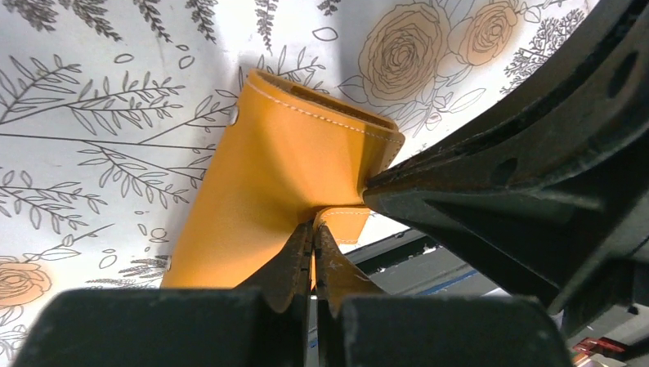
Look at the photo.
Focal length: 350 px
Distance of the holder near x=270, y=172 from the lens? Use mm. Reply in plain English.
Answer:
The z-distance from the camera to the holder near x=270, y=172 is 126 millimeters.
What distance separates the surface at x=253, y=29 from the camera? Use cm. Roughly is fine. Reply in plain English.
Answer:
The depth of the surface at x=253, y=29 is 11 centimeters.
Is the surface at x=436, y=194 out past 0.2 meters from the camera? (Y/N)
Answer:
N
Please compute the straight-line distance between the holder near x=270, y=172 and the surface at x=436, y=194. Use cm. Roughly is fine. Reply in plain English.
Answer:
A string stretched from the holder near x=270, y=172 to the surface at x=436, y=194 would measure 6 centimeters.
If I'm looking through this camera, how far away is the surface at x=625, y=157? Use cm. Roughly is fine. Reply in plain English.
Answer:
The estimated depth of the surface at x=625, y=157 from the camera is 7 centimeters.
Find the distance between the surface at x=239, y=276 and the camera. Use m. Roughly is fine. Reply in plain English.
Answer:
In camera coordinates, the surface at x=239, y=276 has a depth of 0.15 meters.
